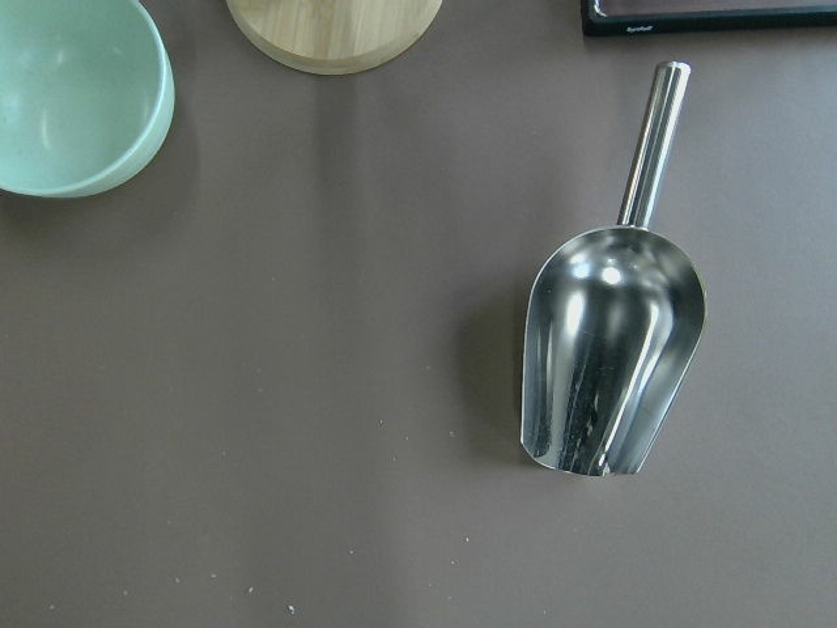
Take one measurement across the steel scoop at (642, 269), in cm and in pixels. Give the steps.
True size ≈ 8.1 cm
Edges: (550, 257), (699, 277)
Apparent size = √((699 - 550)² + (277 - 257)²) = 150 px
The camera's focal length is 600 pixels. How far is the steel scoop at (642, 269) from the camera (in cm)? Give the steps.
Distance from the camera = focal length × true size / apparent size = 600 × 8.1 / 150 = 32.4 cm
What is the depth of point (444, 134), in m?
0.39
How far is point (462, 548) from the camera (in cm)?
36.4
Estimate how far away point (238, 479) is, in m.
0.37
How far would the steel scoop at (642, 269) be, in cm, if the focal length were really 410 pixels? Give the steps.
Distance from the camera = focal length × true size / apparent size = 410 × 8.1 / 150 = 22.1 cm
